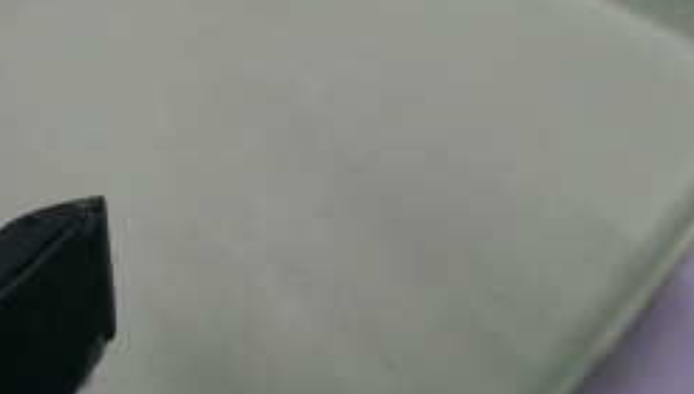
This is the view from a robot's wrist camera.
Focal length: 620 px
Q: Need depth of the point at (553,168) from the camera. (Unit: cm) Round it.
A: 15 centimeters.
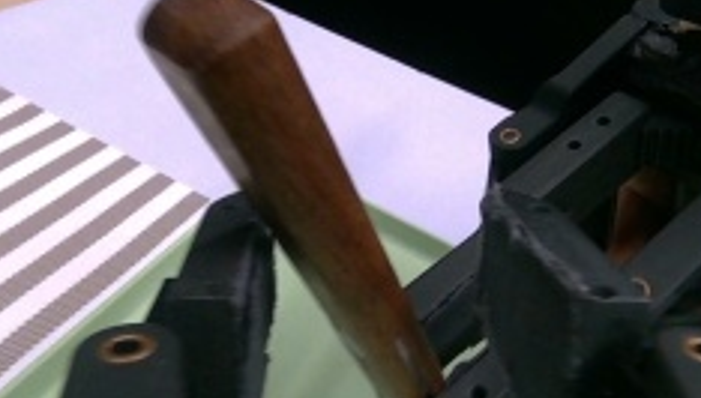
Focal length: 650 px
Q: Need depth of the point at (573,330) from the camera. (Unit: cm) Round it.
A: 7 centimeters.
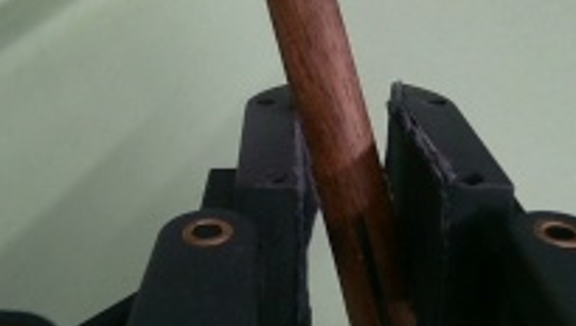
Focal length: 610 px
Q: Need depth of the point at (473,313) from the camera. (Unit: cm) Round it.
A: 8 centimeters.
